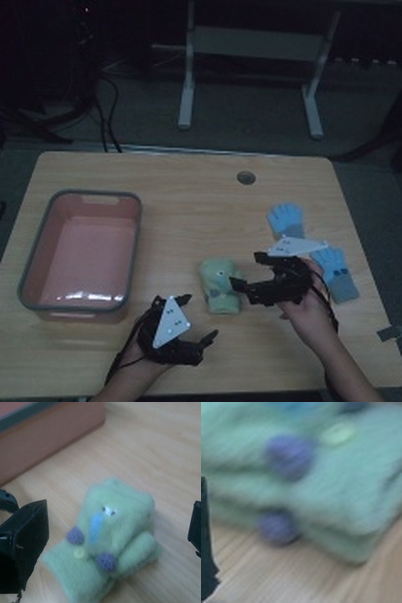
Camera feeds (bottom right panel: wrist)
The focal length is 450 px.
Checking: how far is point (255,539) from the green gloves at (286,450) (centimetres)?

4.1 centimetres

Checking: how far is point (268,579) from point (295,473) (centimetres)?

3.8 centimetres

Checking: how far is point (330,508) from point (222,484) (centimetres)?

4.2 centimetres

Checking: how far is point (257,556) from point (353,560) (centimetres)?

3.6 centimetres

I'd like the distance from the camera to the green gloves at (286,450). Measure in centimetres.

15.0 centimetres

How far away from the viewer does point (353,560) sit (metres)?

0.156 metres

